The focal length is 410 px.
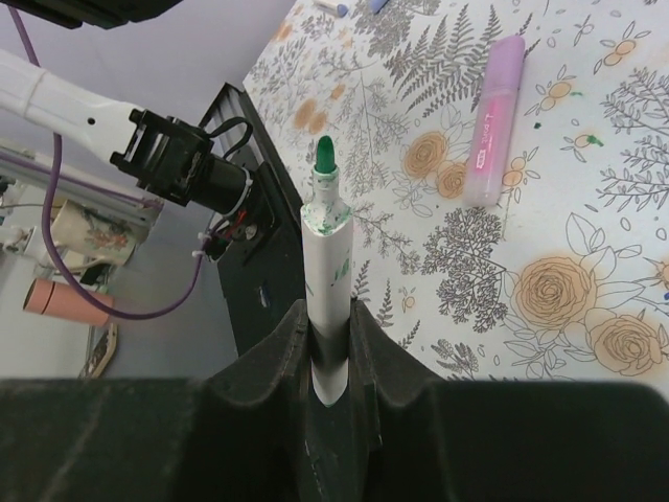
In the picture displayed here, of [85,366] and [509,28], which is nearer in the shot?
[509,28]

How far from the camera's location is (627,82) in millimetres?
222

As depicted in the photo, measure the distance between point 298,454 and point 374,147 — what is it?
12.31 inches

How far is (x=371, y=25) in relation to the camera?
44.0 centimetres

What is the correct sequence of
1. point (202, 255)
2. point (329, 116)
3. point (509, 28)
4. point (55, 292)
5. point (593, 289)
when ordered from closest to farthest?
point (593, 289) → point (509, 28) → point (329, 116) → point (202, 255) → point (55, 292)

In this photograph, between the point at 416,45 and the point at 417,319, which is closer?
the point at 417,319

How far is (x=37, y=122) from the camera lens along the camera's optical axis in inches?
14.91

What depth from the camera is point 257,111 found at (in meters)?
0.592

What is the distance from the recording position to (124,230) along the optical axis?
80.5 cm

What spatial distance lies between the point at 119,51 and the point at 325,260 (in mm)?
708

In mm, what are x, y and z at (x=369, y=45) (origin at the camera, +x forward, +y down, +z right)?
(430, -221, 36)

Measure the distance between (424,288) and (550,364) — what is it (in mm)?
91

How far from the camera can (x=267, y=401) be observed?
0.052 meters

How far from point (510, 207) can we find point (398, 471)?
0.740 ft

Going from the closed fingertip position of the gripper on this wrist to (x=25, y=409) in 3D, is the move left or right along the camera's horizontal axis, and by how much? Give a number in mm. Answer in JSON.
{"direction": "left", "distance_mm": 24}

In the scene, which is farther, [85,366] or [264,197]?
[85,366]

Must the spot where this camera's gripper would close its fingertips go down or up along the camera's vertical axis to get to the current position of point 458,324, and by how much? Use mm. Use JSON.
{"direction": "down", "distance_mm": 22}

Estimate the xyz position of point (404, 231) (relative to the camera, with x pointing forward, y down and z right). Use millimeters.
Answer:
(304, -18, 51)

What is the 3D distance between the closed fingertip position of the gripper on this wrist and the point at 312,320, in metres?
0.031

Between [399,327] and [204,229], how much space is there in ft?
1.299

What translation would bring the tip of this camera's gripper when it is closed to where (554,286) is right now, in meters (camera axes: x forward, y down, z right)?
(0.065, -0.003, 0.117)

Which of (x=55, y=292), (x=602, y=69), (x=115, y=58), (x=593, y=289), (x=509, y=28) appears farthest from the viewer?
(x=55, y=292)

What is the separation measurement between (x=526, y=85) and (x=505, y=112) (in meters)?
0.031

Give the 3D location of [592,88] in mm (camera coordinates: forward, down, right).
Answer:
(235, -97, 149)

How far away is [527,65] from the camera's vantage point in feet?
0.899

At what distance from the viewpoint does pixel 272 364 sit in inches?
3.38

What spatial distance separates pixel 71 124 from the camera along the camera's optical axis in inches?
15.22
